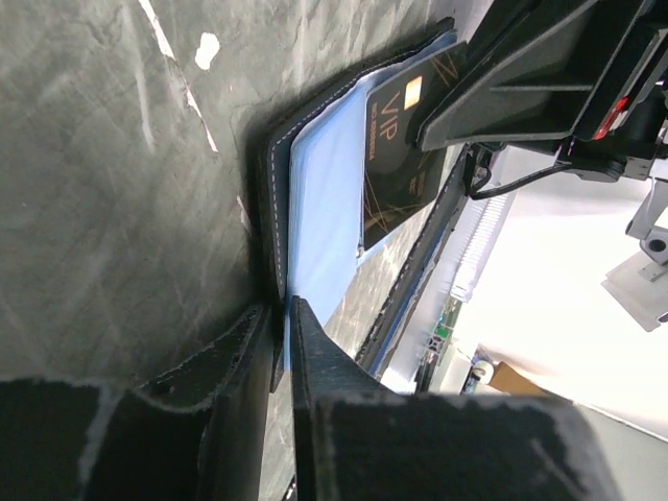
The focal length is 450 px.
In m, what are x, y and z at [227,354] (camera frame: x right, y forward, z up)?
(-0.022, 0.091, -0.021)

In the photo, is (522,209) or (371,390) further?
(522,209)

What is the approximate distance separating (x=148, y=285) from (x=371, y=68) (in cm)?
10.3

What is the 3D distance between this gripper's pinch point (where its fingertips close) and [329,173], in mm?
46

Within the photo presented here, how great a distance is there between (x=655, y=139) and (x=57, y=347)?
1.577 ft

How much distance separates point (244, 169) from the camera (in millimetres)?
113

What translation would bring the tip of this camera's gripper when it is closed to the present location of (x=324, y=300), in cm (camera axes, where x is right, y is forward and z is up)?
(1.4, 2.9, -0.1)

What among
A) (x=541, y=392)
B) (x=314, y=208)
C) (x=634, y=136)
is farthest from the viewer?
(x=541, y=392)

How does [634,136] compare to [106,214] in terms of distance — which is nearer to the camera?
[106,214]

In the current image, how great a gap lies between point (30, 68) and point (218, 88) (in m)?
0.041

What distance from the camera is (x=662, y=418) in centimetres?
219.8

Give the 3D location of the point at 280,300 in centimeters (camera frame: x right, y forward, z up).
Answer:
(-1.7, 14.0, -1.5)

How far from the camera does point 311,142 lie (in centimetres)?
12.2

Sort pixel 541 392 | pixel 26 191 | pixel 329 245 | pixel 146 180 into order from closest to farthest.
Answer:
pixel 26 191 < pixel 146 180 < pixel 329 245 < pixel 541 392

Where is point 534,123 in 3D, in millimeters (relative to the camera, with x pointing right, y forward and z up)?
(93, 217, 59)

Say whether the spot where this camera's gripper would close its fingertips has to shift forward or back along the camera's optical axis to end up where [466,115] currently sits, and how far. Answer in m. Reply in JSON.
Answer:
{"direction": "forward", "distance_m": 0.048}

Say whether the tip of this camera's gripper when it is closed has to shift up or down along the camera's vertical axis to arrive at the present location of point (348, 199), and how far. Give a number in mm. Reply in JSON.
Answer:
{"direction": "up", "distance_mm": 36}

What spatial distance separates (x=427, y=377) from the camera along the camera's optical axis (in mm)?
979

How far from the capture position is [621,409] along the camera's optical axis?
2317mm

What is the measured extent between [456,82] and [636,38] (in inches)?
2.83

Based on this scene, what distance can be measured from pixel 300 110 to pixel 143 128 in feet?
0.169

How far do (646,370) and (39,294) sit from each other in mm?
2304

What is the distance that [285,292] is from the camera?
14.2 cm

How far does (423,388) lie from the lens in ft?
3.425

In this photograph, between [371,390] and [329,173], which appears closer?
[371,390]

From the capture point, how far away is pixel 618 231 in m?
1.304

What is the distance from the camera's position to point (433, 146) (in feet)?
0.650
